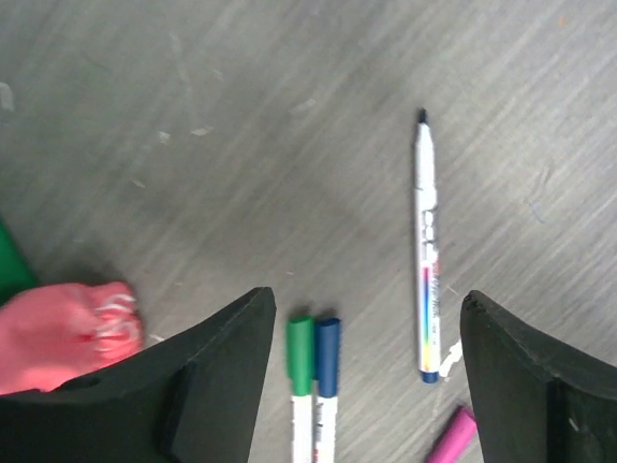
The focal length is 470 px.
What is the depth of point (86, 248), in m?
0.227
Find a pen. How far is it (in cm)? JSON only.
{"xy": [424, 194], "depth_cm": 21.9}
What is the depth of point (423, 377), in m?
0.240
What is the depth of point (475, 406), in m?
0.128
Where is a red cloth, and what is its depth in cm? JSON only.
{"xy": [64, 330], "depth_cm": 18.6}
